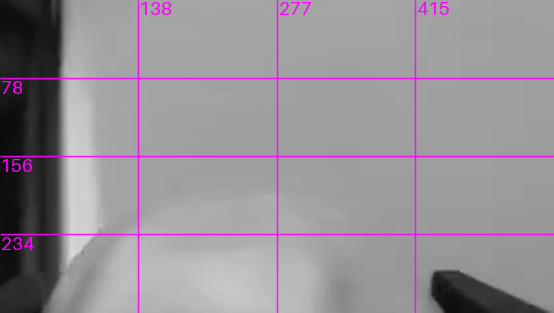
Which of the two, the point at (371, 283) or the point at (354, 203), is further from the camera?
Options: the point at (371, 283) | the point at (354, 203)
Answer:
the point at (354, 203)
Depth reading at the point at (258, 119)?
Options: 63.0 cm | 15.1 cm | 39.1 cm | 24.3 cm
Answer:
24.3 cm
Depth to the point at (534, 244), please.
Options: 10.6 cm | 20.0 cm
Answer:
20.0 cm
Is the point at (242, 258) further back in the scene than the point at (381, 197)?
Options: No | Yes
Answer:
No
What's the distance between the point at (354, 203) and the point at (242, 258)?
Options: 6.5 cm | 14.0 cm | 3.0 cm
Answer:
14.0 cm
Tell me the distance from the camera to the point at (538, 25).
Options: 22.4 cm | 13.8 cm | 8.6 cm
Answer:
22.4 cm
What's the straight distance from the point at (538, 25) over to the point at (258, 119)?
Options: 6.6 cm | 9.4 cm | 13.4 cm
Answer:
9.4 cm
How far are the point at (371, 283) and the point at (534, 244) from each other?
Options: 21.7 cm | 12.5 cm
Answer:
12.5 cm
